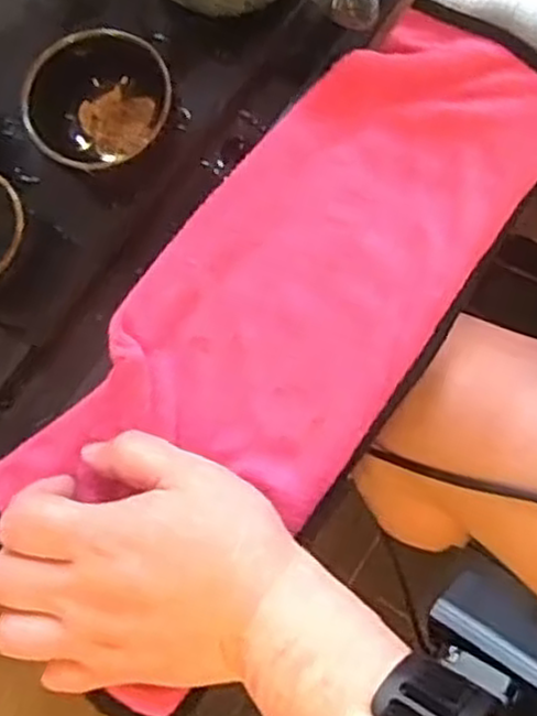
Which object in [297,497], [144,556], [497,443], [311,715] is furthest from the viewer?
[497,443]

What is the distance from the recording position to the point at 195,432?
388mm

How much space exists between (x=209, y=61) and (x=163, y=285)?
0.490 feet

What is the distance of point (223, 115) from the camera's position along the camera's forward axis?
437mm

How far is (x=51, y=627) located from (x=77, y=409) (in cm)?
9.5

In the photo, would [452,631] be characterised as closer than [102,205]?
Yes

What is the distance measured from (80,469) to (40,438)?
24 mm

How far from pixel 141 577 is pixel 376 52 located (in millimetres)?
278

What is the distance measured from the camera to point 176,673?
360 millimetres

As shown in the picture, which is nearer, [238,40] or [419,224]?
[419,224]

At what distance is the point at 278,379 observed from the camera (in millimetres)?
389

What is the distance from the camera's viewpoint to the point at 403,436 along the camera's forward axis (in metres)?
0.465

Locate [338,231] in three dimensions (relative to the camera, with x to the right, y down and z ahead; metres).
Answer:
(0.036, -0.065, 0.393)

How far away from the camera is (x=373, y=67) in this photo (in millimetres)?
394

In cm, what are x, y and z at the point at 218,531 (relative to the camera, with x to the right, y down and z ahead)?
(-1.9, 7.2, 34.6)

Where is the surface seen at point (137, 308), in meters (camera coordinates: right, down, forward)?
(-0.063, -0.025, 0.391)

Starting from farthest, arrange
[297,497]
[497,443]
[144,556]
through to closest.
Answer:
[497,443]
[297,497]
[144,556]

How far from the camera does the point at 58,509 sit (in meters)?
0.349

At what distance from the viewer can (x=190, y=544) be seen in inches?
13.44

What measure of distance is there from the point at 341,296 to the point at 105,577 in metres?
0.163

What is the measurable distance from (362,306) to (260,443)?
0.270ft

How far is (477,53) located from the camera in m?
0.390
